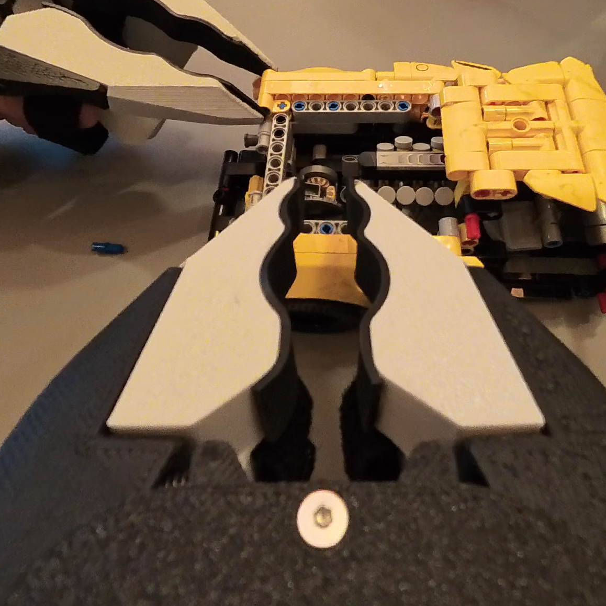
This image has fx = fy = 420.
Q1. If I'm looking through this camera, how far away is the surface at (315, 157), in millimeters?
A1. about 191 millimetres

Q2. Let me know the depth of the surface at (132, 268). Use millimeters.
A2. about 228 millimetres

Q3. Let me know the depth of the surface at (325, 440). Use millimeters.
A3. about 190 millimetres

